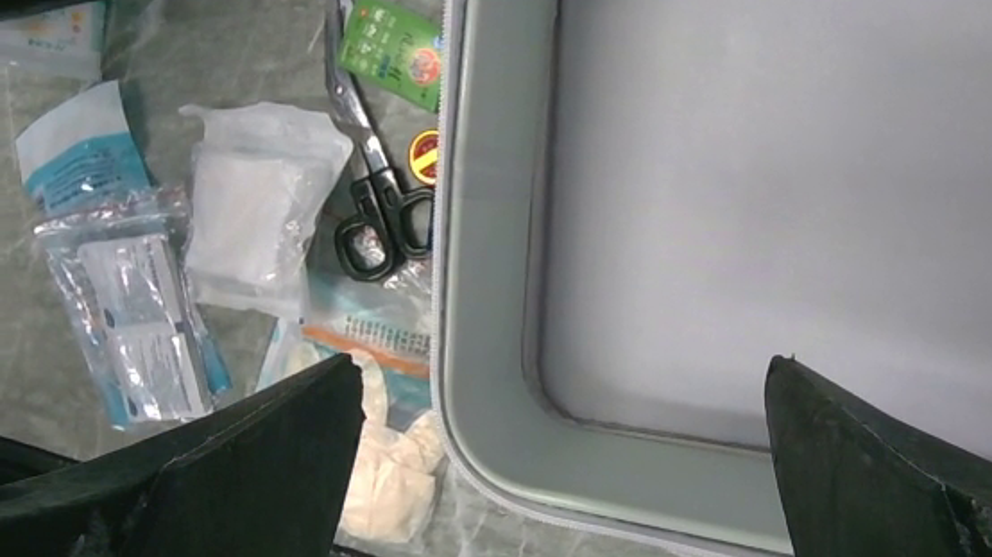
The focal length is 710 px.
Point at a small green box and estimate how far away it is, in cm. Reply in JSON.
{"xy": [391, 47], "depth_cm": 31.0}
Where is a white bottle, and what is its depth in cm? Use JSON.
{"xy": [58, 42], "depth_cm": 35.1}
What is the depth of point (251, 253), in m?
0.330
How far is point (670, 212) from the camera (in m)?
0.296
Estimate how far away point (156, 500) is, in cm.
7.9
